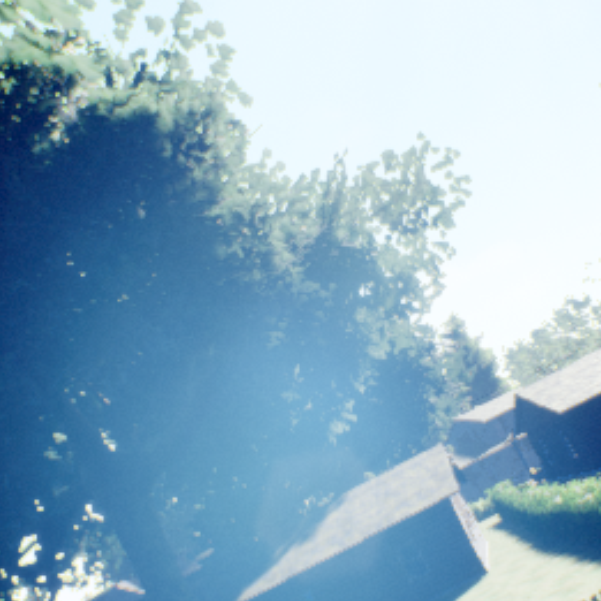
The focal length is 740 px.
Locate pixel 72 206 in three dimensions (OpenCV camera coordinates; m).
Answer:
(-6.43, -2.64, 21.78)

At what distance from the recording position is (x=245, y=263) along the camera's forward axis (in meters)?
21.6

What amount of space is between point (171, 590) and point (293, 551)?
768 cm

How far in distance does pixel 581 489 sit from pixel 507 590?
4269 millimetres

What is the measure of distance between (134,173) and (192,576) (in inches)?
914

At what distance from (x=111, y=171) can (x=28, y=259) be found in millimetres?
3428

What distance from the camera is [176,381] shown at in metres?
28.4

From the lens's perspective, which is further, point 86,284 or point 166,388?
point 166,388

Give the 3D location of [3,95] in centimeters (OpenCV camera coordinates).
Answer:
(-811, -560, 2129)

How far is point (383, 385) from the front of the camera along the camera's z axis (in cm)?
5004

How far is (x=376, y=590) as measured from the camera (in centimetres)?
3070

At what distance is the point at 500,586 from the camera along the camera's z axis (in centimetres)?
2558

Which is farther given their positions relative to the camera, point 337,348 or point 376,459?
point 376,459

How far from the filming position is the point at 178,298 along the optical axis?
827 inches

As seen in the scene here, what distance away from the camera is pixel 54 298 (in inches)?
832

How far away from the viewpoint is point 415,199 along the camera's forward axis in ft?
87.3

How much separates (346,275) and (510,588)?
12957 millimetres

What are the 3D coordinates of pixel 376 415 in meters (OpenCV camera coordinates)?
(5.35, 7.97, 49.81)

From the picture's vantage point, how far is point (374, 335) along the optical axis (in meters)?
29.4

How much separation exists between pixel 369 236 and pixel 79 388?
1328cm

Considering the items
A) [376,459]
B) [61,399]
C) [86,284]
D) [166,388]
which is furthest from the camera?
[376,459]

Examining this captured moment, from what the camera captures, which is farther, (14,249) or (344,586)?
(344,586)

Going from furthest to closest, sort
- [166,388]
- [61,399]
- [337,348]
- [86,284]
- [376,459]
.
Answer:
1. [376,459]
2. [337,348]
3. [166,388]
4. [61,399]
5. [86,284]
